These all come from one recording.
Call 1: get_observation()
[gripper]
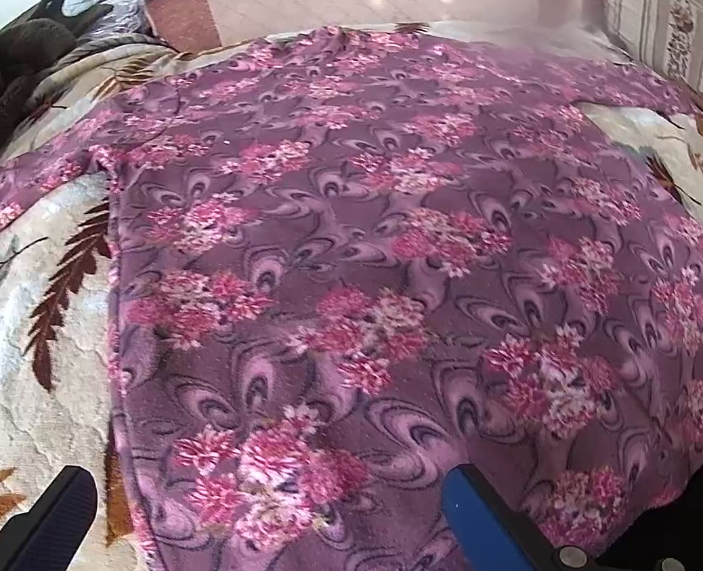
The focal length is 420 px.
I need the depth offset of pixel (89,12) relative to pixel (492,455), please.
~36.8 cm
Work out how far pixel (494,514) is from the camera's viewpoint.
~8.1 cm
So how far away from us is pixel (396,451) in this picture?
~16.1 cm
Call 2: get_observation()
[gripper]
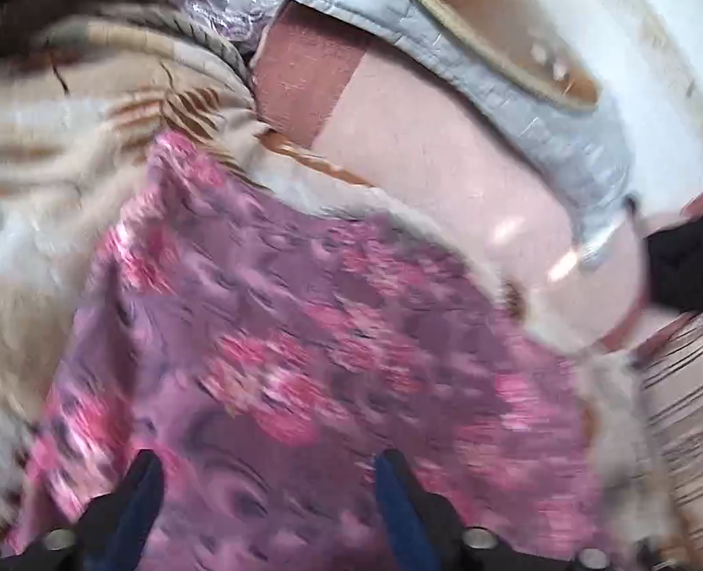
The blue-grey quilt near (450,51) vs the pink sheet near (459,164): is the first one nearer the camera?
Yes
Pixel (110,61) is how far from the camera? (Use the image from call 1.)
~49.3 cm
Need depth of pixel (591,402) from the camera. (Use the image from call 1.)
~17.4 cm
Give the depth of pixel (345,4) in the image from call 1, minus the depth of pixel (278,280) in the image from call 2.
35.5 cm
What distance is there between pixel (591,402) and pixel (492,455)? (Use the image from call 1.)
~6.2 cm
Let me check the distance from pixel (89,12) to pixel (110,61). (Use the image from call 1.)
~19.2 cm
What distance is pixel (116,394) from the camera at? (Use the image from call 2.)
~12.5 cm
